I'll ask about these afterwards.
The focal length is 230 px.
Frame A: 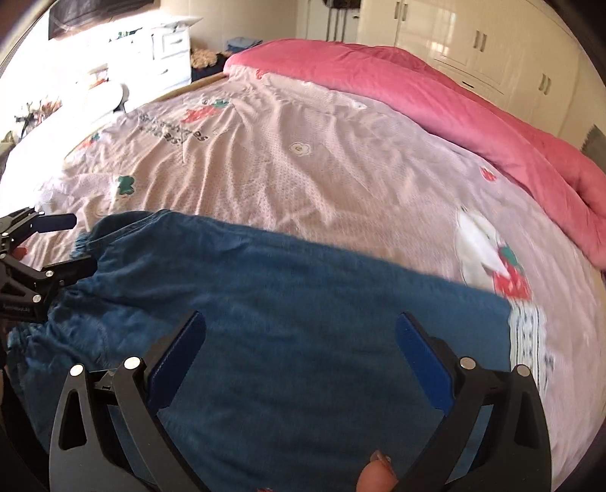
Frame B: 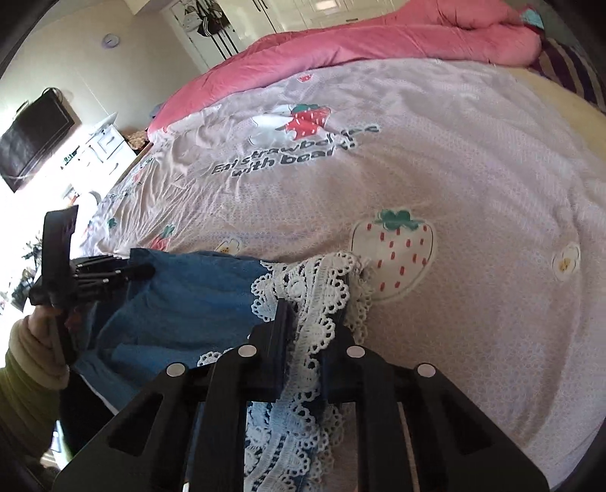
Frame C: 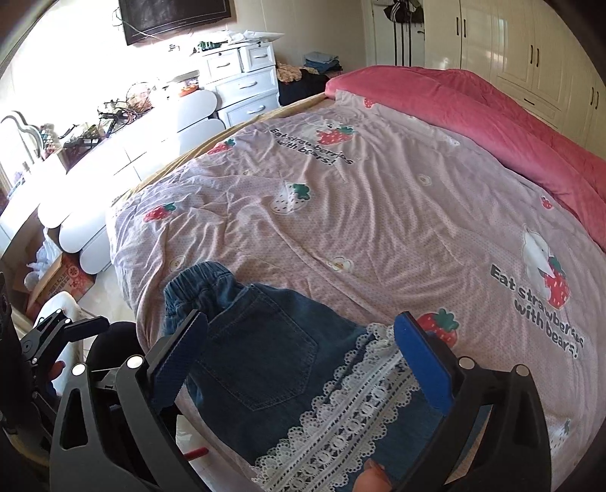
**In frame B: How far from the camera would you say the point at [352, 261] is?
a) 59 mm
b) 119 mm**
b) 119 mm

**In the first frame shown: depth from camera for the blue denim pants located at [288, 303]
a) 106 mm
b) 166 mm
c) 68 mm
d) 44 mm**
b) 166 mm

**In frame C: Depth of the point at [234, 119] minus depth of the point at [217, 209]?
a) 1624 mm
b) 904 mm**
b) 904 mm

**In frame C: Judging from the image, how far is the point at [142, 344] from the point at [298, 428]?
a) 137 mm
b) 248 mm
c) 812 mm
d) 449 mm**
b) 248 mm

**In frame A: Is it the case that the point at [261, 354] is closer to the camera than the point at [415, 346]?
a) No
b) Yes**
a) No

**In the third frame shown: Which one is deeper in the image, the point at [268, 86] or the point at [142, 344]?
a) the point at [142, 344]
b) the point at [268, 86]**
b) the point at [268, 86]

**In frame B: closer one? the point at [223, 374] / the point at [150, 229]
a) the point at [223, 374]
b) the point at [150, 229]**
a) the point at [223, 374]

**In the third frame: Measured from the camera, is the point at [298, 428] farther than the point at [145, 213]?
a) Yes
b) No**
b) No

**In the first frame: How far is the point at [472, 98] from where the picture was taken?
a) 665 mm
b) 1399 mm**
a) 665 mm

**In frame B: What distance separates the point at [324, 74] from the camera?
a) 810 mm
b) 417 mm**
b) 417 mm

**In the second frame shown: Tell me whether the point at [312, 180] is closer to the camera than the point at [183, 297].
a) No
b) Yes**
a) No

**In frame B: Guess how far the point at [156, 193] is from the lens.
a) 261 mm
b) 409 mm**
b) 409 mm

